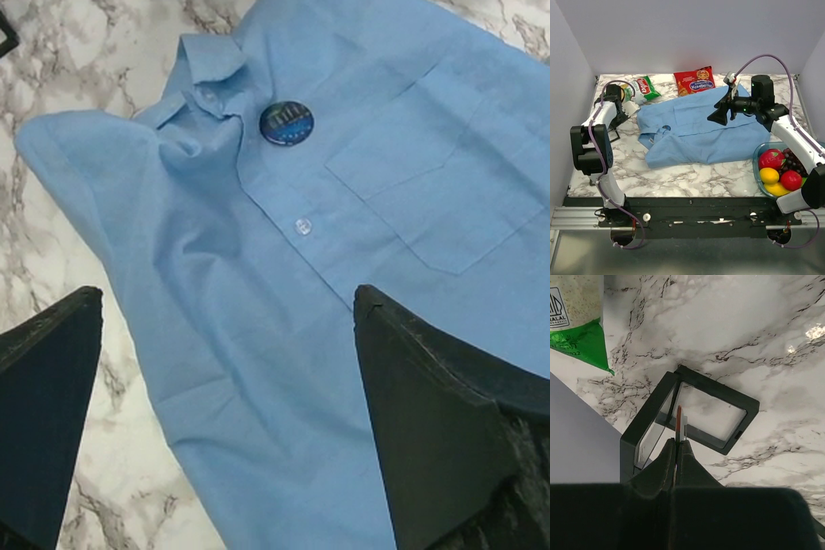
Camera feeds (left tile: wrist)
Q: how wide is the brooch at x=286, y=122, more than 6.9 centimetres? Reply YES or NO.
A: NO.
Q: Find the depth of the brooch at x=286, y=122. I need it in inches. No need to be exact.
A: 17 inches.
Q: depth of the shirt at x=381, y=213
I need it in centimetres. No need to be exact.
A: 38 centimetres.
